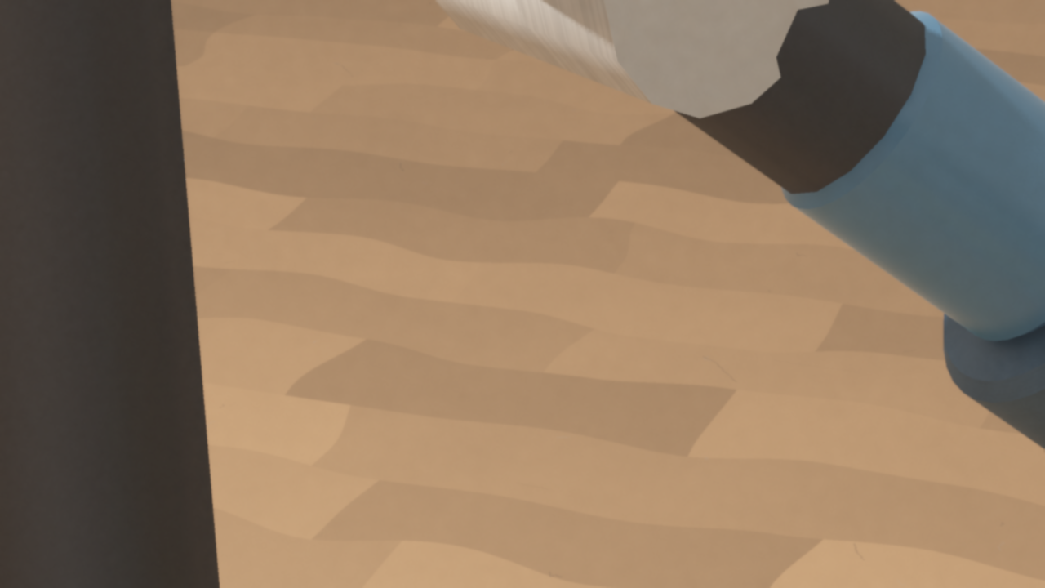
Along the camera's viewing axis, pixel (17, 313) is 40.1 cm out.
Along the camera's viewing axis, pixel (579, 487) is 102.1 cm out.
Along the camera's viewing axis, pixel (215, 472) is 103.9 cm out.
Along the camera's viewing axis, pixel (136, 81) is 39.8 cm out.
Along the camera's viewing axis, pixel (131, 585) is 42.3 cm out.
